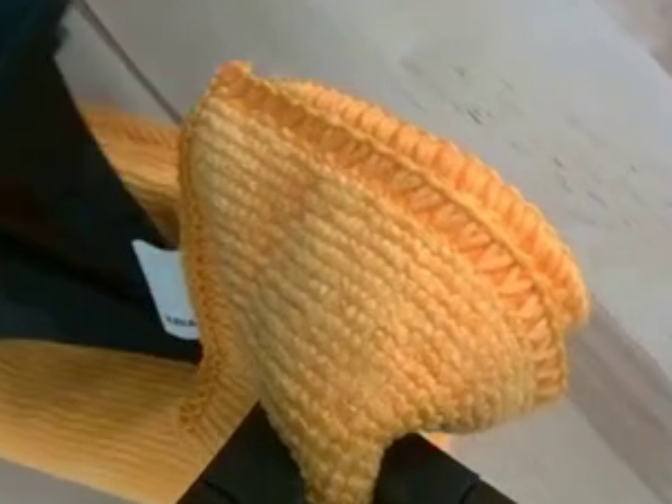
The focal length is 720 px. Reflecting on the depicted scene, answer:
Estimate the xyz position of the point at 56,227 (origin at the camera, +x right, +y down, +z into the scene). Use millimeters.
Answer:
(-50, -4, 126)

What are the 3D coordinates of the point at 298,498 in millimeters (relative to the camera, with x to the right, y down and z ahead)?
(-4, 25, 71)

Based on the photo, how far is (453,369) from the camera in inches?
3.45

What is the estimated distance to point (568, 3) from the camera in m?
0.17

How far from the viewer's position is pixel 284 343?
0.09m

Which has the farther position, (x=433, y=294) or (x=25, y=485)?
(x=25, y=485)

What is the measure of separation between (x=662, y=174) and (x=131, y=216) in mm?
113

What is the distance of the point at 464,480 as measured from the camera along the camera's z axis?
0.07 metres

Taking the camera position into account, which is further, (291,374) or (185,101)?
(185,101)

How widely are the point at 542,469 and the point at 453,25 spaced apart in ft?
0.33

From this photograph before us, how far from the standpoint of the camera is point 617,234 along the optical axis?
0.16m

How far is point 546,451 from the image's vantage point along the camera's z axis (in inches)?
6.18

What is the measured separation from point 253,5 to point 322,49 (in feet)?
0.07

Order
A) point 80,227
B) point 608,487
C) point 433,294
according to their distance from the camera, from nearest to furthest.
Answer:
point 433,294, point 80,227, point 608,487

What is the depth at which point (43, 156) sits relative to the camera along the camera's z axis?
4.59 inches

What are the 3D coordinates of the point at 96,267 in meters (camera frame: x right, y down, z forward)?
(-0.045, 0.003, 0.132)

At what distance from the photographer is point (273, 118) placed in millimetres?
99

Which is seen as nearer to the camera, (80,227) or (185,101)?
(80,227)

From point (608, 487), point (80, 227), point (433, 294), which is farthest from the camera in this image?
point (608, 487)

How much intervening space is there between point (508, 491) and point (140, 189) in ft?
0.33

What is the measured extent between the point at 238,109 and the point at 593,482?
11.1cm

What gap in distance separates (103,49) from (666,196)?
0.13 m

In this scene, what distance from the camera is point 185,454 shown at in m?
0.14
